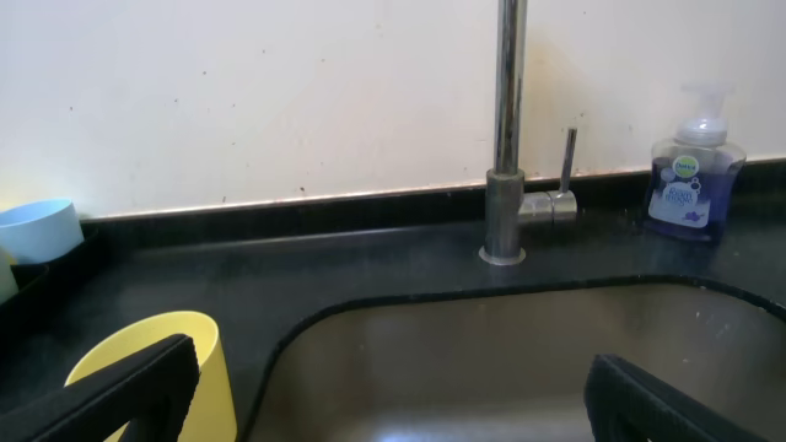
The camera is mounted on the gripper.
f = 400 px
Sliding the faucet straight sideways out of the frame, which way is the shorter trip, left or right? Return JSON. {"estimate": "right"}
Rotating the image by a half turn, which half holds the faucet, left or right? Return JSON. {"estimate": "left"}
